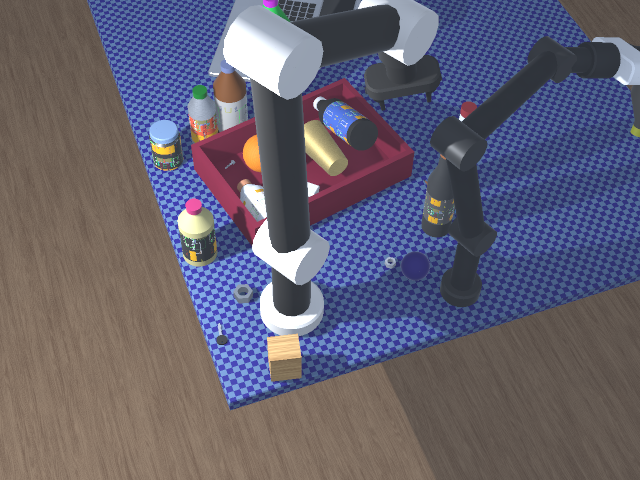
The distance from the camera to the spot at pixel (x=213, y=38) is 2.3 meters.
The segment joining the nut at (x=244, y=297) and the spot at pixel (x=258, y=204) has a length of 0.2 meters.
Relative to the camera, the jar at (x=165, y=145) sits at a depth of 2.0 meters.
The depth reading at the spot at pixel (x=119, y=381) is 2.6 meters.
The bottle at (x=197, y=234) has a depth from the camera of 1.8 meters.
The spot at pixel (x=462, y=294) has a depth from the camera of 1.9 meters.
